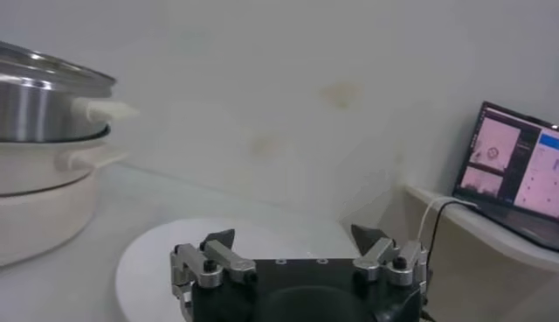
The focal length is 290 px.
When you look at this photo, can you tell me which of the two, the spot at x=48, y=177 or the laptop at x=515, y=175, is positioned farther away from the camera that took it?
Farther: the laptop at x=515, y=175
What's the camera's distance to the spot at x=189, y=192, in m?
Depth: 0.682 meters.
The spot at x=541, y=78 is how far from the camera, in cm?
Around 76.1 centimeters.
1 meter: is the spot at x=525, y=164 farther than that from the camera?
no
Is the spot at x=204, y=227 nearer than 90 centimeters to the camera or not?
yes
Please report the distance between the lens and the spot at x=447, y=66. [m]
Approximately 0.727 meters.
